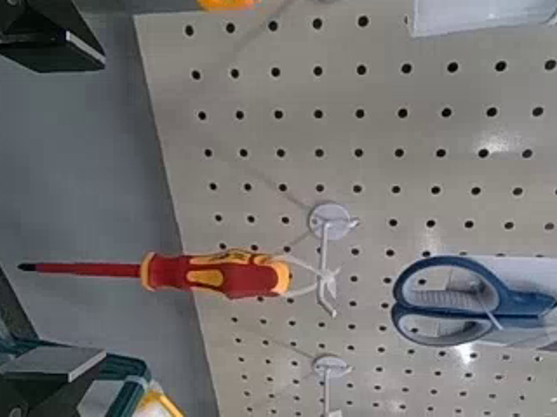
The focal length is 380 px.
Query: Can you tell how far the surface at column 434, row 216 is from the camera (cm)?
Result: Approximately 28.9 centimetres.
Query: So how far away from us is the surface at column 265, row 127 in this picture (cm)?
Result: Approximately 27.9 centimetres.
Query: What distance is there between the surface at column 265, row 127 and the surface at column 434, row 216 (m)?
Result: Approximately 0.146 metres.
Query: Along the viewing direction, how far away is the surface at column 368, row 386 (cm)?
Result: Approximately 39.3 centimetres.
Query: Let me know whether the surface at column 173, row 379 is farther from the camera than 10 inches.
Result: Yes.
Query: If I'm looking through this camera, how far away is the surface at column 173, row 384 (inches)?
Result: Approximately 20.1 inches.
